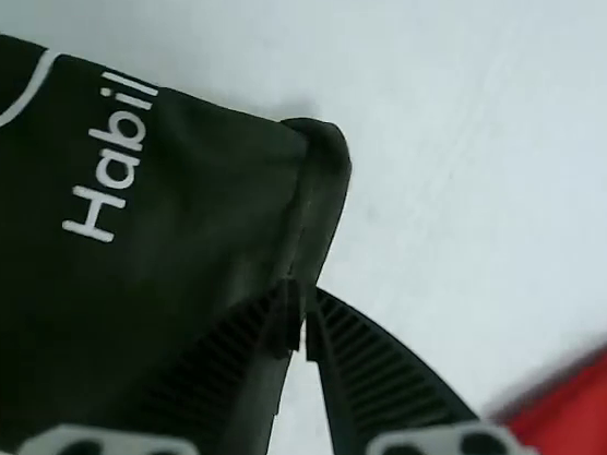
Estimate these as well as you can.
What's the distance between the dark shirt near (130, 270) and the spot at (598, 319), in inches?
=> roughly 8.2 inches
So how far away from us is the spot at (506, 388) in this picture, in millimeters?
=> roughly 226 millimeters
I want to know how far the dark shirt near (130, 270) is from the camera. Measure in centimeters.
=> roughly 17.6 centimeters
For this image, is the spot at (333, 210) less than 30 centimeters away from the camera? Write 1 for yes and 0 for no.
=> 1
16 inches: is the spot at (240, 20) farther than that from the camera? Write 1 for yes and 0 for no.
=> 0
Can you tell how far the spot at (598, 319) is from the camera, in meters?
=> roughly 0.228 meters
